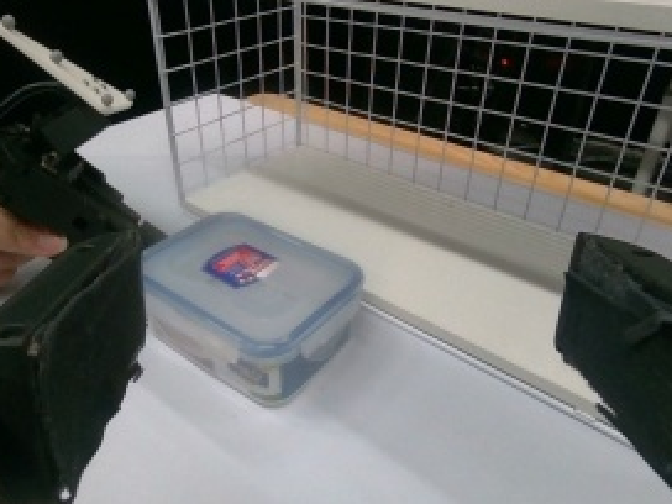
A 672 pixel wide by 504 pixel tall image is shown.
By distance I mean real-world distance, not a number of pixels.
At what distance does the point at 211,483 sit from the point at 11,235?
0.185 meters

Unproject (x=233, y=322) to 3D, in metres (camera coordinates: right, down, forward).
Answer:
(-0.052, 0.035, 0.269)

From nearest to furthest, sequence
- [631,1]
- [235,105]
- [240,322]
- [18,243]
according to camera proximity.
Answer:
[631,1]
[240,322]
[18,243]
[235,105]

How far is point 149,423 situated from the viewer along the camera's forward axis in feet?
0.915

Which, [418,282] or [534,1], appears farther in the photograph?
[418,282]

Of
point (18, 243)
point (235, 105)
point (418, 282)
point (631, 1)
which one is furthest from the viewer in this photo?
point (235, 105)

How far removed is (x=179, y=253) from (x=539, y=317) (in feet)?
0.730

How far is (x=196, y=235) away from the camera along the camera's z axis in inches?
13.23

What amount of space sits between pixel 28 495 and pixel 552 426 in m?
0.275

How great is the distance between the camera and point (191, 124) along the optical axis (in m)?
0.649

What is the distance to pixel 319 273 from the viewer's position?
306mm

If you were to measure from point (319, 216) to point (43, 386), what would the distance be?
0.376 m

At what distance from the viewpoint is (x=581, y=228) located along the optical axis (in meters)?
0.434

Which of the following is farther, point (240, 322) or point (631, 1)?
point (240, 322)

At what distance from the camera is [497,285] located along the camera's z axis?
1.189 feet

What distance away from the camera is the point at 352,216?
1.425 feet

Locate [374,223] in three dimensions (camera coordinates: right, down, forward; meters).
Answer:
(0.029, -0.023, 0.425)

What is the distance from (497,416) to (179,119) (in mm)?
533

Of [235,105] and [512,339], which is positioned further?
[235,105]

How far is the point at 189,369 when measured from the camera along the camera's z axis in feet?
1.023

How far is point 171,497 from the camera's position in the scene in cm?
24.5

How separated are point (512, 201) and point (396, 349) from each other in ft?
0.668

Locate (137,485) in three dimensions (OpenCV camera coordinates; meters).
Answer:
(-0.094, 0.110, 0.249)
